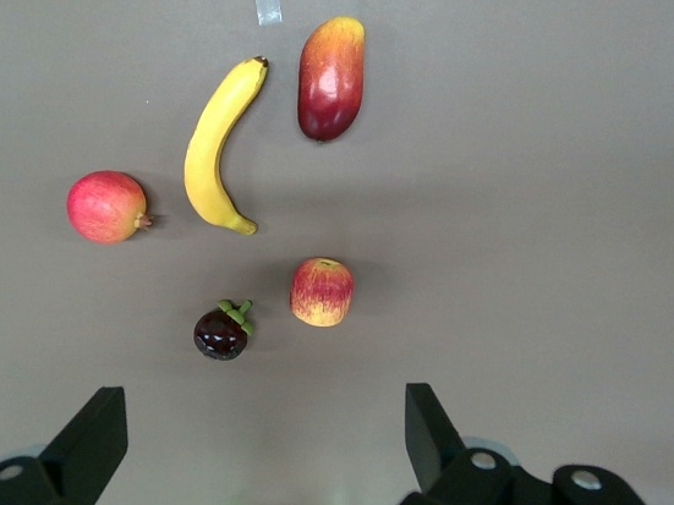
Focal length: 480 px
- If the banana and the apple are sorted by x with reverse=False, which ends up last, the apple or the banana?
- The apple
- Moving sideways at a steady speed, the banana would exit the picture slowest by heading which way, left or right?
- Right
